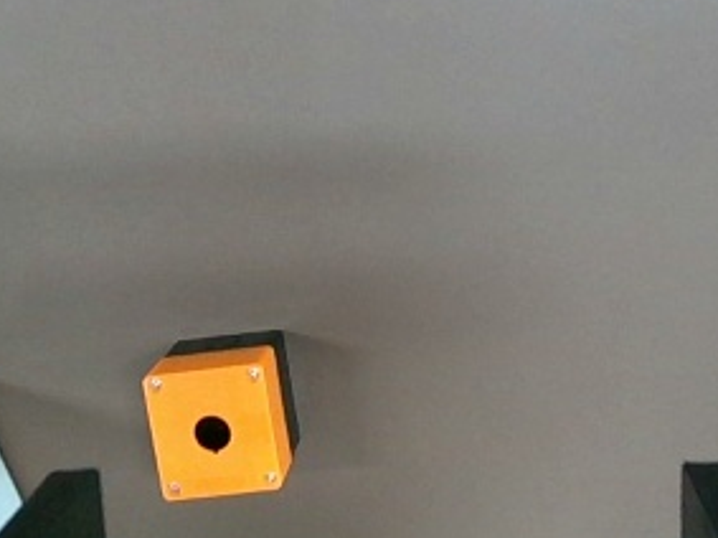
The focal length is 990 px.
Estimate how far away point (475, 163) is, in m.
0.616
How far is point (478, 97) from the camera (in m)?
0.611
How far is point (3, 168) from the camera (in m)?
0.623
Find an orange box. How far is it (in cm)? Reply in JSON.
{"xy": [224, 425], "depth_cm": 58.5}
